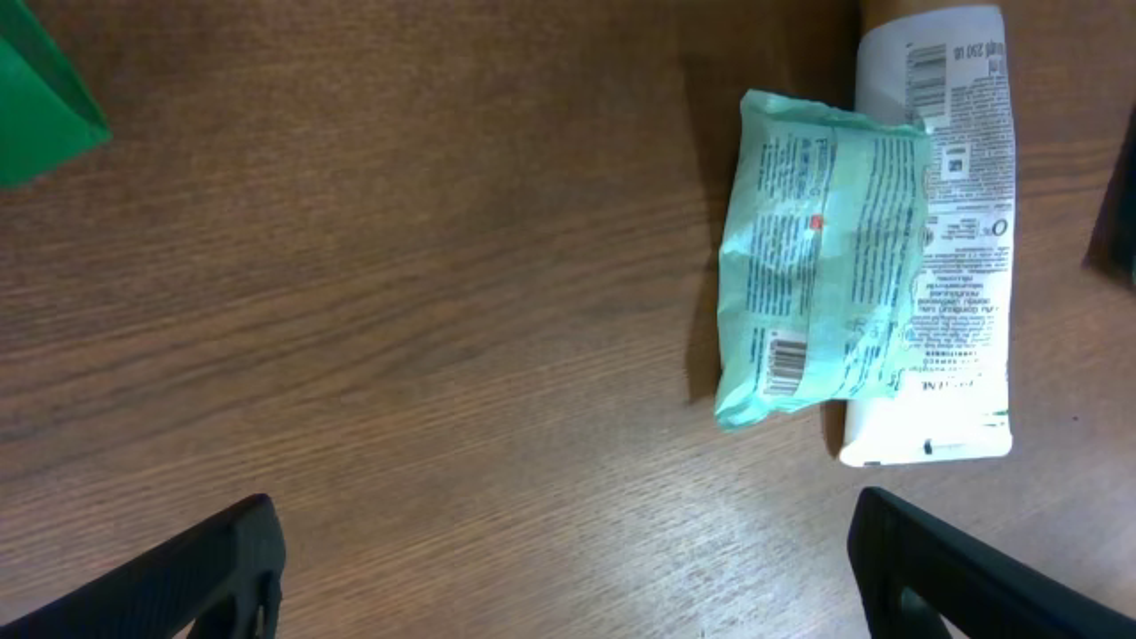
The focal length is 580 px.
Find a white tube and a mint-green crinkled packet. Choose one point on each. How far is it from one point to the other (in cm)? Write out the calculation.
White tube: at (932, 78), depth ≈ 21.8 cm
Mint-green crinkled packet: at (826, 220), depth ≈ 21.1 cm
Gap across the image ≈ 7.2 cm
Depth gap = 21.8 - 21.1 = 0.7 cm
Distance = √(gap across the image² + depth gap²) = √(7.2² + 0.7²) = 7.2 cm
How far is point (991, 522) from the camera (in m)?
0.316
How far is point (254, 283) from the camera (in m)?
0.167
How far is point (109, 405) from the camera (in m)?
0.155
